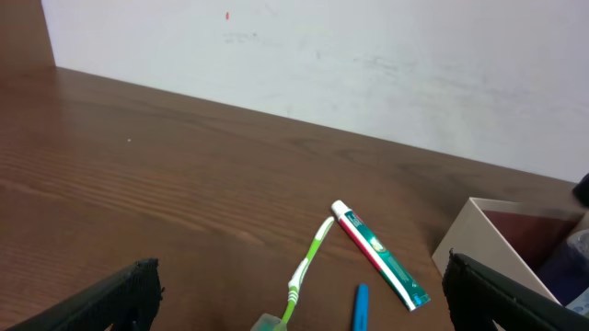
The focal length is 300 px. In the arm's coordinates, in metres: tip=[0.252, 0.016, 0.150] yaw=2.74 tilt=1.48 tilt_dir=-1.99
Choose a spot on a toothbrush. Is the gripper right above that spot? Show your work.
Toothbrush: pixel (295, 283)
Where the gripper would land: below the image
Error right in the image ≈ 0.035 m
Error up in the image ≈ 0.116 m
Image right, in the arm's axes = (cos(yaw), sin(yaw)) = (cos(2.74), sin(2.74)) = (-0.920, 0.391)
Image up, in the arm's axes = (-sin(yaw), cos(yaw)) = (-0.391, -0.920)
Move = error right × image right + error up × image up = 0.035 × (-0.920, 0.391) + 0.116 × (-0.391, -0.920) = (-0.078, -0.093) m
New position = tip + move = (0.252, 0.016) + (-0.078, -0.093) = (0.174, -0.077) m
Length of the move = √((-0.078)² + (-0.093)²) = 0.121 m
Lined up (within 0.02 m)? 0.121 ≥ 0.02, so no
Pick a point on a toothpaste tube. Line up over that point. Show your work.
Toothpaste tube: pixel (414, 297)
Where the gripper would land: below the image
Error right in the image ≈ 0.152 m
Error up in the image ≈ 0.117 m
Image right, in the arm's axes = (cos(yaw), sin(yaw)) = (cos(2.74), sin(2.74)) = (-0.920, 0.391)
Image up, in the arm's axes = (-sin(yaw), cos(yaw)) = (-0.391, -0.920)
Move = error right × image right + error up × image up = 0.152 × (-0.920, 0.391) + 0.117 × (-0.391, -0.920) = (-0.186, -0.048) m
New position = tip + move = (0.252, 0.016) + (-0.186, -0.048) = (0.066, -0.032) m
Length of the move = √((-0.186)² + (-0.048)²) = 0.192 m
Already lined up (within 0.02 m)? 0.192 ≥ 0.02, so no
